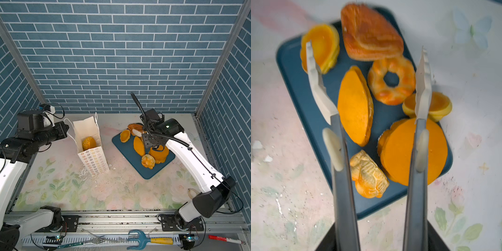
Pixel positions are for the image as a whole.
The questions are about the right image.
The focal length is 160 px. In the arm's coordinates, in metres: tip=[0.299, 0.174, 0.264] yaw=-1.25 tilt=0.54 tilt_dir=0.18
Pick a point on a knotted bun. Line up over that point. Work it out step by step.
Knotted bun: at (368, 173)
Where the gripper would land: (368, 178)
Offset right in the picture ~ -0.001 m
Offset up in the picture ~ 0.008 m
Picture right, in the arm's axes = (cos(yaw), sin(yaw)) = (cos(-1.25), sin(-1.25)) = (0.315, -0.949)
Picture up, in the arm's axes = (-sin(yaw), cos(yaw)) = (0.949, 0.315)
Move = offset right * picture right + offset up * picture up = -0.001 * (0.315, -0.949) + 0.008 * (0.949, 0.315) = (0.007, 0.003) m
Target = tip + move = (0.299, 0.174) + (0.007, 0.003) = (0.306, 0.177) m
Distance to move = sqrt(0.007**2 + 0.003**2) = 0.008 m
Lined up before the move (within 0.02 m)? 0.008 < 0.02, so yes
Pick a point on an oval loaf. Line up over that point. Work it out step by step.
Oval loaf: at (354, 104)
Where the gripper would land: (368, 178)
Offset right in the picture ~ -0.026 m
Offset up in the picture ~ 0.122 m
Picture right, in the arm's axes = (cos(yaw), sin(yaw)) = (cos(-1.25), sin(-1.25)) = (0.315, -0.949)
Picture up, in the arm's axes = (-sin(yaw), cos(yaw)) = (0.949, 0.315)
Move = offset right * picture right + offset up * picture up = -0.026 * (0.315, -0.949) + 0.122 * (0.949, 0.315) = (0.108, 0.063) m
Target = tip + move = (0.299, 0.174) + (0.108, 0.063) = (0.407, 0.237) m
Distance to move = sqrt(0.108**2 + 0.063**2) = 0.125 m
Lined up before the move (within 0.02 m)? 0.125 >= 0.02, so no
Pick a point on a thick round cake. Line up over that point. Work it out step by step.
Thick round cake: at (395, 151)
Where the gripper would land: (368, 178)
Offset right in the picture ~ 0.043 m
Offset up in the picture ~ 0.041 m
Picture right, in the arm's axes = (cos(yaw), sin(yaw)) = (cos(-1.25), sin(-1.25)) = (0.315, -0.949)
Picture up, in the arm's axes = (-sin(yaw), cos(yaw)) = (0.949, 0.315)
Move = offset right * picture right + offset up * picture up = 0.043 * (0.315, -0.949) + 0.041 * (0.949, 0.315) = (0.052, -0.028) m
Target = tip + move = (0.299, 0.174) + (0.052, -0.028) = (0.351, 0.146) m
Distance to move = sqrt(0.052**2 + (-0.028)**2) = 0.059 m
Lined up before the move (within 0.02 m)? 0.059 >= 0.02, so no
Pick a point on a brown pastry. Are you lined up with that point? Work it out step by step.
Brown pastry: at (369, 34)
Where the gripper would land: (368, 178)
Offset right in the picture ~ 0.002 m
Offset up in the picture ~ 0.246 m
Picture right, in the arm's axes = (cos(yaw), sin(yaw)) = (cos(-1.25), sin(-1.25)) = (0.315, -0.949)
Picture up, in the arm's axes = (-sin(yaw), cos(yaw)) = (0.949, 0.315)
Move = offset right * picture right + offset up * picture up = 0.002 * (0.315, -0.949) + 0.246 * (0.949, 0.315) = (0.234, 0.076) m
Target = tip + move = (0.299, 0.174) + (0.234, 0.076) = (0.533, 0.250) m
Distance to move = sqrt(0.234**2 + 0.076**2) = 0.246 m
Lined up (within 0.02 m)? 0.246 >= 0.02, so no
